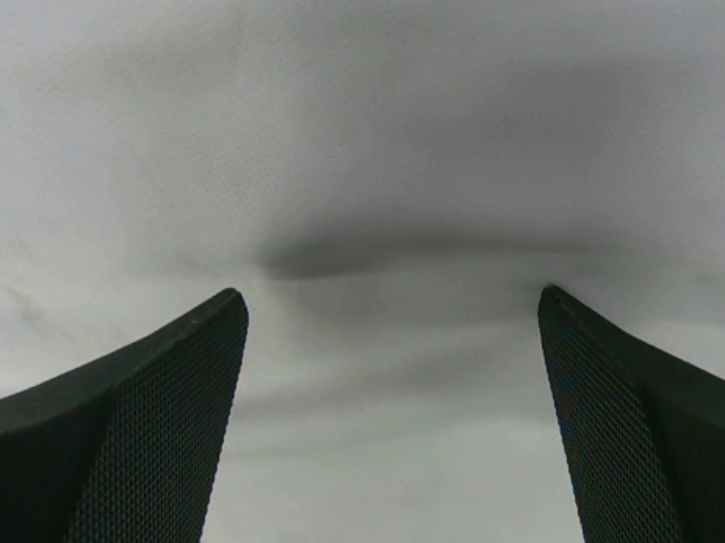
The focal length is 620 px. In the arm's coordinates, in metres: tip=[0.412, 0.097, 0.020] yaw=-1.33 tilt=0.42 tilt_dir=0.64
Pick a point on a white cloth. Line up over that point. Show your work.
White cloth: at (381, 88)
Where the gripper would land: (394, 288)
Error right in the image: about -0.001 m
Error up in the image: about 0.051 m
Image right, in the arm's axes = (cos(yaw), sin(yaw)) = (cos(-1.33), sin(-1.33)) = (0.238, -0.971)
Image up, in the arm's axes = (-sin(yaw), cos(yaw)) = (0.971, 0.238)
Move = error right * image right + error up * image up = -0.001 * (0.238, -0.971) + 0.051 * (0.971, 0.238) = (0.049, 0.013) m
Goal = tip + move = (0.412, 0.097) + (0.049, 0.013) = (0.461, 0.110) m
Distance to move = sqrt(0.049^2 + 0.013^2) = 0.051 m
Lined up to begin with (within 0.02 m)? 0.051 >= 0.02, so no
